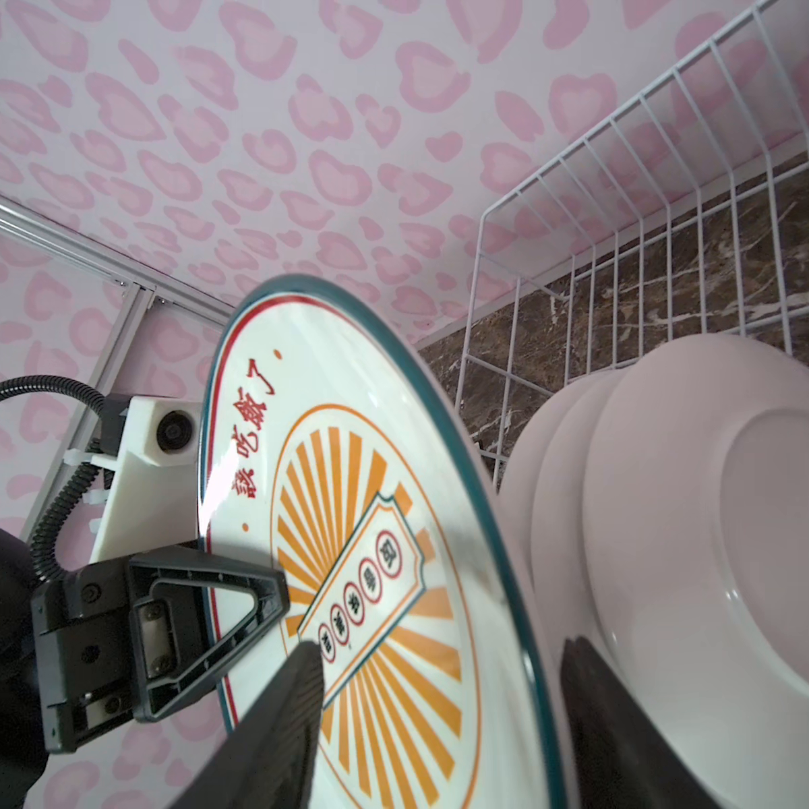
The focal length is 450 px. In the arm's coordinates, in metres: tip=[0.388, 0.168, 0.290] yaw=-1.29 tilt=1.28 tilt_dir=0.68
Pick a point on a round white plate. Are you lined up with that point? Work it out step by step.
Round white plate: pixel (762, 582)
Spot straight below the gripper: (478, 669)
Error right in the picture ~ 0.023 m
Error up in the picture ~ 0.034 m
Picture right, in the arm's axes = (cos(yaw), sin(yaw)) = (cos(-1.29), sin(-1.29)) = (0.277, -0.961)
Picture up, in the arm's axes = (-sin(yaw), cos(yaw)) = (0.961, 0.277)
Move = error right * picture right + error up * picture up = 0.023 * (0.277, -0.961) + 0.034 * (0.961, 0.277) = (0.039, -0.013) m
New position = tip + move = (0.388, 0.168) + (0.039, -0.013) = (0.427, 0.155) m
Length of the move = sqrt(0.039**2 + (-0.013)**2) = 0.041 m
Lined up (within 0.02 m)? 0.041 >= 0.02, so no
